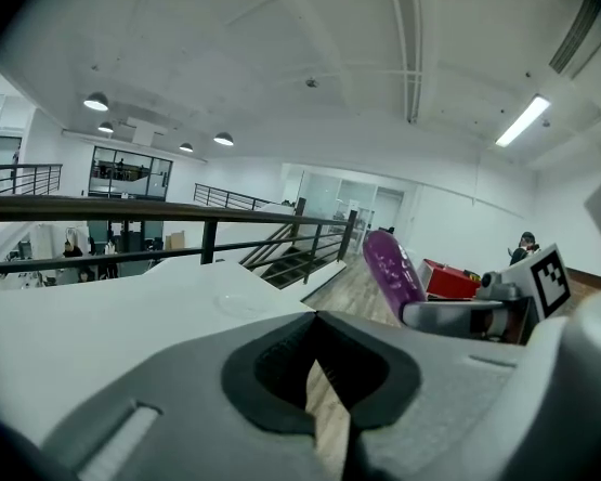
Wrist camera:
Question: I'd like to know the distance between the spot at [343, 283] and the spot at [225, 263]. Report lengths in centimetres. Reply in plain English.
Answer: In the real scene, the spot at [343, 283] and the spot at [225, 263] are separated by 235.1 centimetres, point to point.

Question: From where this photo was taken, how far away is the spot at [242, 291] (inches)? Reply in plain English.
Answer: The camera sees the spot at [242, 291] at a depth of 24.9 inches.

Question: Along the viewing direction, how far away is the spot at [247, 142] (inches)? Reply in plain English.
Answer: Seen from the camera, the spot at [247, 142] lies at a depth of 182.8 inches.

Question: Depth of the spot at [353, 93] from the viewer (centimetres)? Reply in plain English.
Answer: The spot at [353, 93] appears at a camera distance of 250.9 centimetres.

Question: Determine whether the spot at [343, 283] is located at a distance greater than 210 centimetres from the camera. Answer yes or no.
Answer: Yes

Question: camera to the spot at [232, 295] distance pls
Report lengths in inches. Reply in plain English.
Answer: From the viewpoint of this photo, the spot at [232, 295] is 23.5 inches away.

